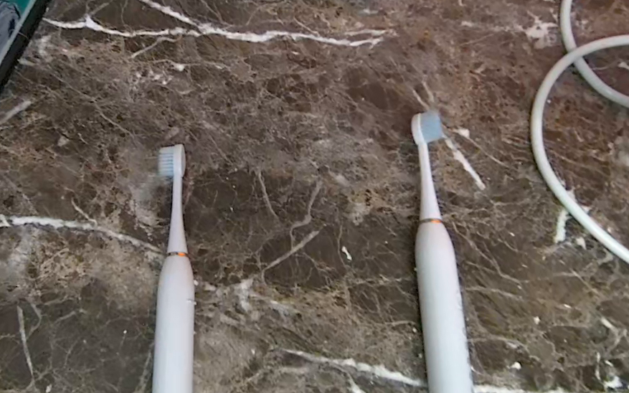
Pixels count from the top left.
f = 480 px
In camera coordinates, point 601,3 has a depth of 437 mm.
Along the camera's viewing axis, point 79,11 is 373 mm out.
Point 577,161 has a depth from the camera of 387 mm.
